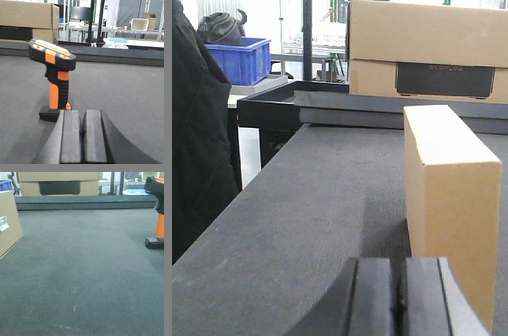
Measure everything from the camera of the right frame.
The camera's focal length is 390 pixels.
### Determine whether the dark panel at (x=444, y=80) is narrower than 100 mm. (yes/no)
Yes.

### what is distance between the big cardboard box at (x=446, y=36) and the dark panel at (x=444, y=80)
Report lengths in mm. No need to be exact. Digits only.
99

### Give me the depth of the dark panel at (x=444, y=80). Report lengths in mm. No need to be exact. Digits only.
933

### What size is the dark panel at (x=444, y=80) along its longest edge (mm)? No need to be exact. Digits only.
232

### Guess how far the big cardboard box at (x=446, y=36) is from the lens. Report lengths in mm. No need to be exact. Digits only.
892

